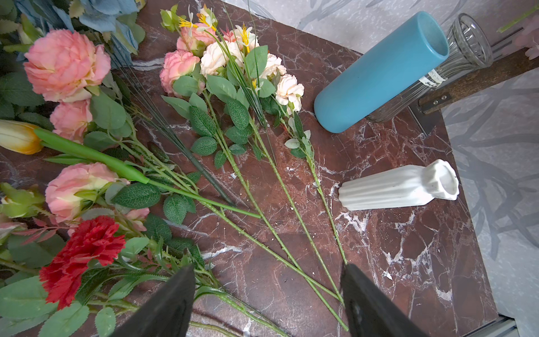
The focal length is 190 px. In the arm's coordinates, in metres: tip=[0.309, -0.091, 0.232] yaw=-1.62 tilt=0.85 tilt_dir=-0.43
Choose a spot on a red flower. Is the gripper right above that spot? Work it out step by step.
Red flower: pixel (92, 242)
Going straight down, the gripper lands at: (212, 245)
Offset right in the image ≈ -0.117 m
Offset up in the image ≈ 0.010 m
Image right, in the arm's axes = (cos(yaw), sin(yaw)) = (cos(-1.62), sin(-1.62)) = (-0.049, -0.999)
Image up, in the arm's axes = (-sin(yaw), cos(yaw)) = (0.999, -0.049)
Move = offset right × image right + offset up × image up = -0.117 × (-0.049, -0.999) + 0.010 × (0.999, -0.049) = (0.016, 0.116) m
Target = tip + move = (0.309, -0.091) + (0.016, 0.116) = (0.325, 0.025) m
Distance to move = √(0.016² + 0.116²) = 0.117 m
Lined up (within 0.02 m)? 0.117 ≥ 0.02, so no
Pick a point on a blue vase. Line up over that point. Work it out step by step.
Blue vase: pixel (412, 50)
Going straight down, the gripper lands at: (212, 245)
Offset right in the image ≈ 0.220 m
Offset up in the image ≈ 0.235 m
Image right, in the arm's axes = (cos(yaw), sin(yaw)) = (cos(-1.62), sin(-1.62)) = (-0.049, -0.999)
Image up, in the arm's axes = (-sin(yaw), cos(yaw)) = (0.999, -0.049)
Move = offset right × image right + offset up × image up = 0.220 × (-0.049, -0.999) + 0.235 × (0.999, -0.049) = (0.224, -0.231) m
Target = tip + move = (0.309, -0.091) + (0.224, -0.231) = (0.533, -0.322) m
Distance to move = √(0.224² + (-0.231)²) = 0.322 m
Lined up before moving (within 0.02 m)? 0.322 ≥ 0.02, so no
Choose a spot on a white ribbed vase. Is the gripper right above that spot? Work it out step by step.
White ribbed vase: pixel (408, 185)
Going straight down, the gripper lands at: (212, 245)
Offset right in the image ≈ 0.255 m
Offset up in the image ≈ 0.077 m
Image right, in the arm's axes = (cos(yaw), sin(yaw)) = (cos(-1.62), sin(-1.62)) = (-0.049, -0.999)
Image up, in the arm's axes = (-sin(yaw), cos(yaw)) = (0.999, -0.049)
Move = offset right × image right + offset up × image up = 0.255 × (-0.049, -0.999) + 0.077 × (0.999, -0.049) = (0.064, -0.259) m
Target = tip + move = (0.309, -0.091) + (0.064, -0.259) = (0.373, -0.350) m
Distance to move = √(0.064² + (-0.259)²) = 0.267 m
Lined up (within 0.02 m)? 0.267 ≥ 0.02, so no
